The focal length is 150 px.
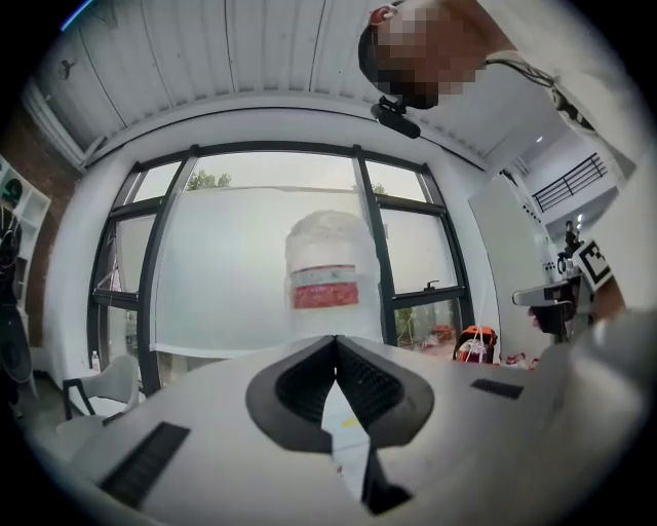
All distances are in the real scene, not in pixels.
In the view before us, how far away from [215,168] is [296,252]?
58.43 inches

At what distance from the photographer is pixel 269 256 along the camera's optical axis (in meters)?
0.98

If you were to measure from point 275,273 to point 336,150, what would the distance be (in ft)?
4.34

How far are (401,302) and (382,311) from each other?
0.562 feet

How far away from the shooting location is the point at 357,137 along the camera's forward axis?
1.26 metres

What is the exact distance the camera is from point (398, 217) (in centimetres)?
123.1

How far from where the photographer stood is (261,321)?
0.87 metres

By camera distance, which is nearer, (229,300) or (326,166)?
(229,300)

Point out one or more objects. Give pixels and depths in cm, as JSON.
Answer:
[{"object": "bottle", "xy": [325, 268], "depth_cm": 36.1}]

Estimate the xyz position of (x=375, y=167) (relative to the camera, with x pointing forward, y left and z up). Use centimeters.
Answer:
(144.1, -46.5, 99.5)

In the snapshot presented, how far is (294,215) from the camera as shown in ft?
3.59

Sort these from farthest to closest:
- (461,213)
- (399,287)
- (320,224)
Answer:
(461,213) → (399,287) → (320,224)

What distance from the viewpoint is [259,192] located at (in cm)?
109.8

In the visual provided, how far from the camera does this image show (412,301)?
3.352ft

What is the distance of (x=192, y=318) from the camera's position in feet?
2.53

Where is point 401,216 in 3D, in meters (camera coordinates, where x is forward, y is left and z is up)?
(1.243, -0.616, 0.404)

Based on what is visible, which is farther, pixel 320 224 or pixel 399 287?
pixel 399 287

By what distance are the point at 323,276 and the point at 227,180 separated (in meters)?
1.36
